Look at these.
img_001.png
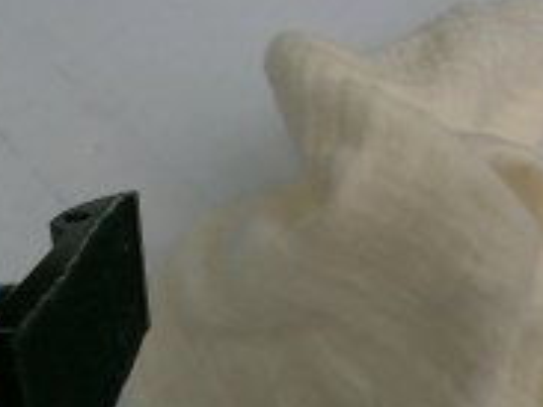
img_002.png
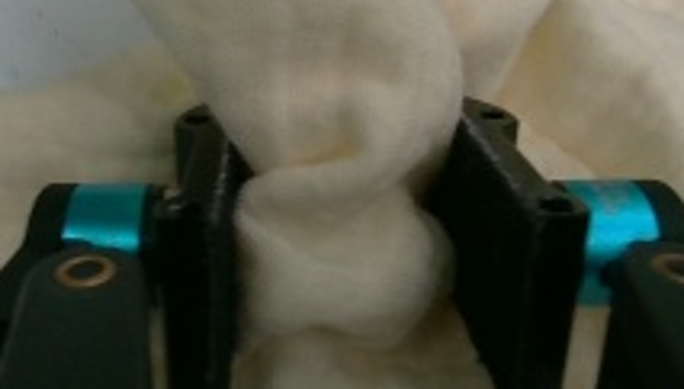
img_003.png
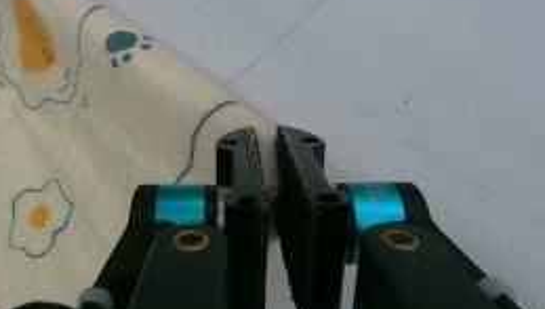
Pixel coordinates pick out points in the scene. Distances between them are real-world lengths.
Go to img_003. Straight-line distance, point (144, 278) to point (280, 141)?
roughly 55 millimetres
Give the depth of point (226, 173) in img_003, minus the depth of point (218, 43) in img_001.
-173 millimetres
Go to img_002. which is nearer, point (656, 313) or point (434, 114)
point (656, 313)
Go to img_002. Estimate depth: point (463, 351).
roughly 94 millimetres
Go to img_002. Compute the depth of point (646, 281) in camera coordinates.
roughly 73 millimetres
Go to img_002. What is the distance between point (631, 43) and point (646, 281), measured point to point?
roughly 44 millimetres
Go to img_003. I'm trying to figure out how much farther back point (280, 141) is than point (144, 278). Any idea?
roughly 48 millimetres
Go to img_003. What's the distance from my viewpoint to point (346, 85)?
roughly 163 millimetres
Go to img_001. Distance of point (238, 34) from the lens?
roughly 273 millimetres
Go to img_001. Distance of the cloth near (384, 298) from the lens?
roughly 133 millimetres
